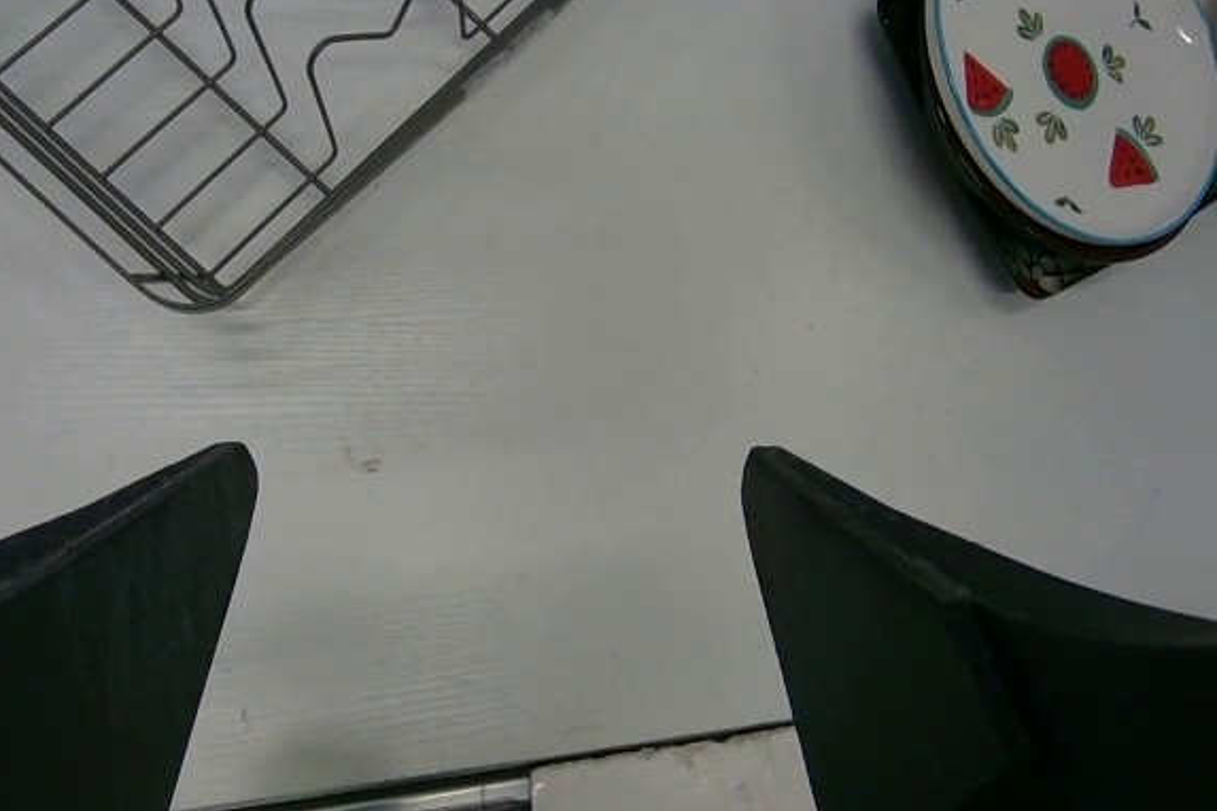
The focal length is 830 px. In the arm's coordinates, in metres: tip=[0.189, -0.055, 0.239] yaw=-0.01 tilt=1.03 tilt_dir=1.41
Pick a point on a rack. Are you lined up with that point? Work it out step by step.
Rack: at (194, 45)
Where the gripper would land if lowered straight down: (393, 465)
Error right in the image ≈ -0.093 m
Error up in the image ≈ 0.183 m
Image right, in the arm's axes = (cos(yaw), sin(yaw)) = (cos(-0.01), sin(-0.01)) = (1.000, -0.010)
Image up, in the arm's axes = (-sin(yaw), cos(yaw)) = (0.010, 1.000)
Move = error right * image right + error up * image up = -0.093 * (1.000, -0.010) + 0.183 * (0.010, 1.000) = (-0.091, 0.184) m
New position = tip + move = (0.189, -0.055) + (-0.091, 0.184) = (0.098, 0.129) m
Distance to move = sqrt((-0.091)^2 + 0.184^2) = 0.205 m
Lined up (within 0.02 m)? 0.205 >= 0.02, so no
